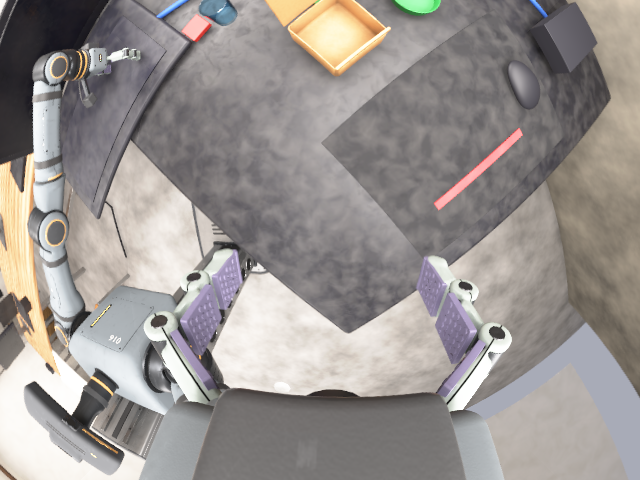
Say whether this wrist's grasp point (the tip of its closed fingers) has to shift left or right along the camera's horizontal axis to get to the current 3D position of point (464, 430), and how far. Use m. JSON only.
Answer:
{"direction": "right", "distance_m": 0.024}

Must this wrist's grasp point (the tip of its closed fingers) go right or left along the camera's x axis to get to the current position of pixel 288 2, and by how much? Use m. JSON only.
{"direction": "left", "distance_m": 0.056}

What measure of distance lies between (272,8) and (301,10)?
0.07 meters

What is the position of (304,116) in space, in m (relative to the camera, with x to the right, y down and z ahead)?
(-0.031, -0.245, 0.445)

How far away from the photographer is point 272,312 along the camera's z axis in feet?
5.43

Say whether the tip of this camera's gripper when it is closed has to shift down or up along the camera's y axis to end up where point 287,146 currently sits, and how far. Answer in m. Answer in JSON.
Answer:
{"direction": "up", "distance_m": 0.208}

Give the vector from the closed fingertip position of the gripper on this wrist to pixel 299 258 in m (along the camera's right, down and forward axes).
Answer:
(-0.055, 0.028, 0.449)

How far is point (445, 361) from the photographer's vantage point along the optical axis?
1.88m

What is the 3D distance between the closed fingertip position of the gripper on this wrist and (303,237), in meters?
0.43

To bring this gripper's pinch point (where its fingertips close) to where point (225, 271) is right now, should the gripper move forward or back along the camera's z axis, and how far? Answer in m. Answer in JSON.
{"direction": "back", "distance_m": 0.019}

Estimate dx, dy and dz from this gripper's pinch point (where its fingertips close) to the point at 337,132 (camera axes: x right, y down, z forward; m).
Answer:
(0.029, -0.229, 0.313)

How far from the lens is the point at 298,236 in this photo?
562 mm

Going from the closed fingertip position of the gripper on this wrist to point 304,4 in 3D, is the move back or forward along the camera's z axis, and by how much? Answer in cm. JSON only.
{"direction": "forward", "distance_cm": 14.3}

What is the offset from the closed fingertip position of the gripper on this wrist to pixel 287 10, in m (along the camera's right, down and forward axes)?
(-0.059, -0.395, 0.137)

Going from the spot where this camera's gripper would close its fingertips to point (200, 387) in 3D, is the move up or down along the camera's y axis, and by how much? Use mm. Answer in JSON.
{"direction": "down", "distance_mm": 30}

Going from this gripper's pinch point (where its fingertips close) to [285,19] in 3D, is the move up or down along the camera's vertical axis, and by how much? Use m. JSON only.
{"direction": "up", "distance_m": 0.393}

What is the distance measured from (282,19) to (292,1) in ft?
0.13

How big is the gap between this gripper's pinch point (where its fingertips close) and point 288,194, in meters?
0.40

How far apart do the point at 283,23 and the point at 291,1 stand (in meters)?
0.05

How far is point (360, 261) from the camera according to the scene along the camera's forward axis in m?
0.58
